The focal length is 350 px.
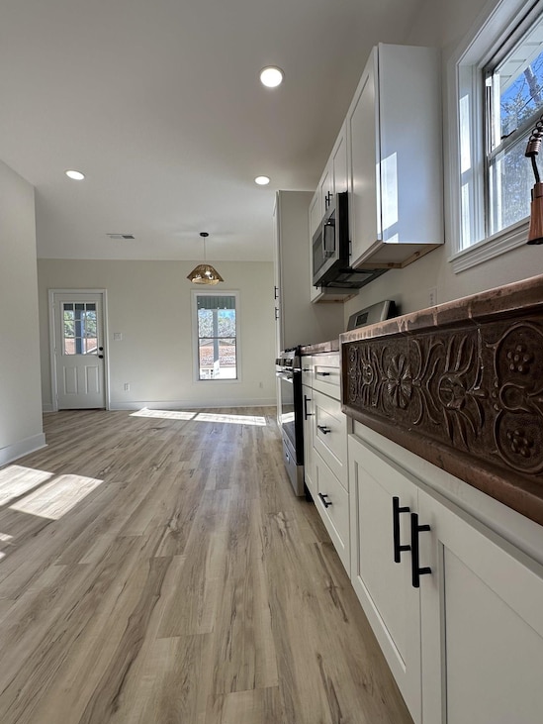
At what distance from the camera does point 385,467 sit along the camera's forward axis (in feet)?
2.63

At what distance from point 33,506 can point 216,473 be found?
1143 millimetres

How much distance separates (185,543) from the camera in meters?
1.67

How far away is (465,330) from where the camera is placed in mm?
500

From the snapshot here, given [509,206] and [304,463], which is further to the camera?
[304,463]

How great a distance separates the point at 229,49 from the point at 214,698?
2941 mm

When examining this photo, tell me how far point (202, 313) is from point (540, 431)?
6.33m

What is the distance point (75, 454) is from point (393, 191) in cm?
345

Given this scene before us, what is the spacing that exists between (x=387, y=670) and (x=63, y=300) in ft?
22.6

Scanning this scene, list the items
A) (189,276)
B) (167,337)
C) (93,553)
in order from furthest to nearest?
(167,337) → (189,276) → (93,553)

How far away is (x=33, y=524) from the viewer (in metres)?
1.93

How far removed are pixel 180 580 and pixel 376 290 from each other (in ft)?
6.31

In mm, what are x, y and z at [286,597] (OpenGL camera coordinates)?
(56, -849, -1252)

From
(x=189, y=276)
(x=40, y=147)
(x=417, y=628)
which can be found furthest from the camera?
(x=189, y=276)

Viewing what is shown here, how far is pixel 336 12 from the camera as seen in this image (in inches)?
72.4

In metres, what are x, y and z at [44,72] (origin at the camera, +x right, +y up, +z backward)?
(-1.44, 1.84, -2.33)

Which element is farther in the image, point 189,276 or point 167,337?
point 167,337

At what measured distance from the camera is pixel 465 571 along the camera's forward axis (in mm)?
503

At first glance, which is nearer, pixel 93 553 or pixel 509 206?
pixel 509 206

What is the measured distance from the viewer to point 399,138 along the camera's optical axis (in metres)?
1.47

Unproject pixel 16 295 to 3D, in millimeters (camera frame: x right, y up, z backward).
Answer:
(-2394, 620, -3422)

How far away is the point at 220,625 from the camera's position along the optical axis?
3.74ft

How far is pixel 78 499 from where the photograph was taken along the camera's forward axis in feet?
7.42
